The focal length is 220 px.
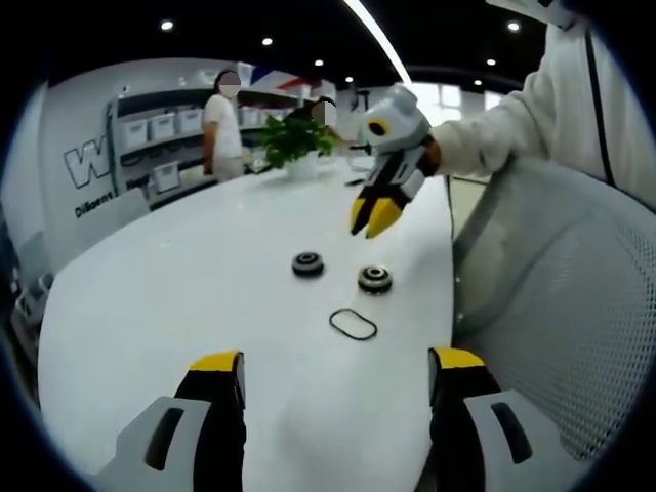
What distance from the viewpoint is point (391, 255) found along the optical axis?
325mm

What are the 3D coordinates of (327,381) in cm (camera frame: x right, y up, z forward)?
(-0.5, -10.7, 15.7)

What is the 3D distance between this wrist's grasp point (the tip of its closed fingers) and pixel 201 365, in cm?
7.6

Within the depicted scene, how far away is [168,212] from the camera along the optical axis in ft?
2.324

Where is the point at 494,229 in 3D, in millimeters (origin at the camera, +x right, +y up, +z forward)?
(242, 34, 262)

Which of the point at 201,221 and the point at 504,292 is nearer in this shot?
the point at 504,292

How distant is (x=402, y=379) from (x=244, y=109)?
2.960 meters

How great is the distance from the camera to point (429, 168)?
0.239 metres

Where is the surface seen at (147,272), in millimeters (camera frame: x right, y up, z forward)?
(-367, -40, 310)

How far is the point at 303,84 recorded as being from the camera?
2.844m

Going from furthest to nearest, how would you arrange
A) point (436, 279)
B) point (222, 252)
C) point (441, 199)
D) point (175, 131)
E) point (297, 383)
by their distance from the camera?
point (175, 131), point (441, 199), point (222, 252), point (436, 279), point (297, 383)

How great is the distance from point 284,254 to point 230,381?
0.910ft

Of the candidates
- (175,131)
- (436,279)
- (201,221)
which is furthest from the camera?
(175,131)

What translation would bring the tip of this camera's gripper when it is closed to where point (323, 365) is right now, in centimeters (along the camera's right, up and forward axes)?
(-1.3, -4.1, 5.6)

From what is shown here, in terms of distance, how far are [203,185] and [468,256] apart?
8.571 feet

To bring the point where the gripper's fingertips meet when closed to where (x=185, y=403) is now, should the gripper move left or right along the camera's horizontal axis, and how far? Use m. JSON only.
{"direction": "left", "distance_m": 0.059}

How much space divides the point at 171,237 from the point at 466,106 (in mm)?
5473

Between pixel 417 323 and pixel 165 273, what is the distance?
0.406 meters

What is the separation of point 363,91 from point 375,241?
2.191 m

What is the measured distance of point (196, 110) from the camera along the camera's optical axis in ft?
5.096

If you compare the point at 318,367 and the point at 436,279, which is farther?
the point at 436,279

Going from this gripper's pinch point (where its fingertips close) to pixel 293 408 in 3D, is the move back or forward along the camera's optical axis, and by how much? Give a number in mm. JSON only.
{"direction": "forward", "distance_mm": 19}

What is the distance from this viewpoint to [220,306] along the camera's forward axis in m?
0.238

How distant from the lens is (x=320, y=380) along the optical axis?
158 millimetres

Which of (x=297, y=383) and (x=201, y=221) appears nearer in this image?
(x=297, y=383)

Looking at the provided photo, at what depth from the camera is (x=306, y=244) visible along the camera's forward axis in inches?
14.69

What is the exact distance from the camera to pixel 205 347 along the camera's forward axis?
0.598 ft
